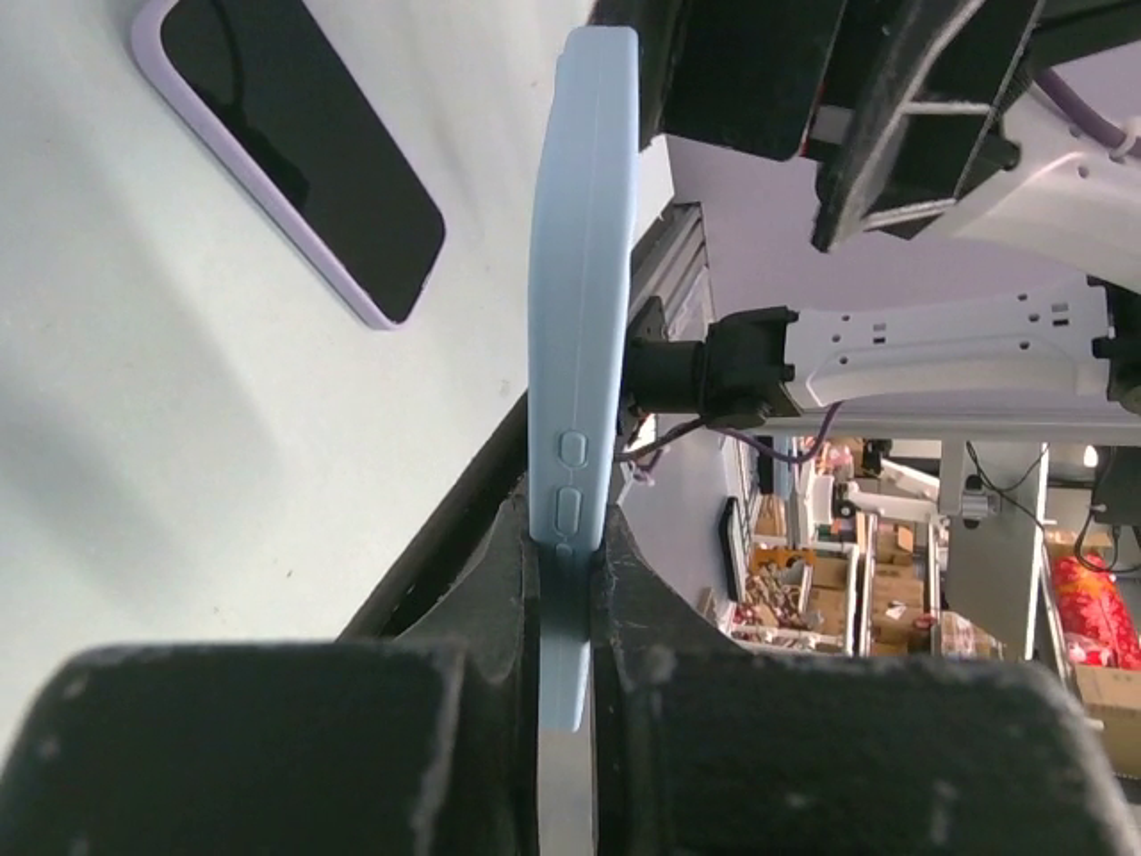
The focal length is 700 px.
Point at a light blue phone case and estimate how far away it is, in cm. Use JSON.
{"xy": [589, 168], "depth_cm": 8.5}
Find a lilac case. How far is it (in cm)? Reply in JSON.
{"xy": [152, 61], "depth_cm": 21.8}
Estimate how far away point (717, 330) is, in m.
0.556
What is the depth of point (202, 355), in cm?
24.3
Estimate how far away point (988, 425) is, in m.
0.855
